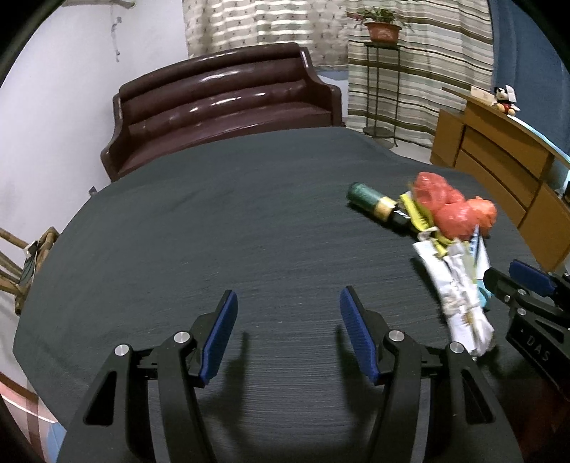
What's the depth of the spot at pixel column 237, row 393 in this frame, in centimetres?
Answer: Roughly 10.6 centimetres from the viewpoint.
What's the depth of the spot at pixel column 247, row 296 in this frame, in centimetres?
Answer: Roughly 15.8 centimetres from the viewpoint.
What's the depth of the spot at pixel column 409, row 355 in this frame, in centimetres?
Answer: Roughly 6.1 centimetres from the viewpoint.
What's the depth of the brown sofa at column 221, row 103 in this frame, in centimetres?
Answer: Roughly 148.5 centimetres from the viewpoint.
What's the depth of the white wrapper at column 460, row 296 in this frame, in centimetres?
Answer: Roughly 12.0 centimetres from the viewpoint.
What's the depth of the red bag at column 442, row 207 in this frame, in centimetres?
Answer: Roughly 16.7 centimetres from the viewpoint.
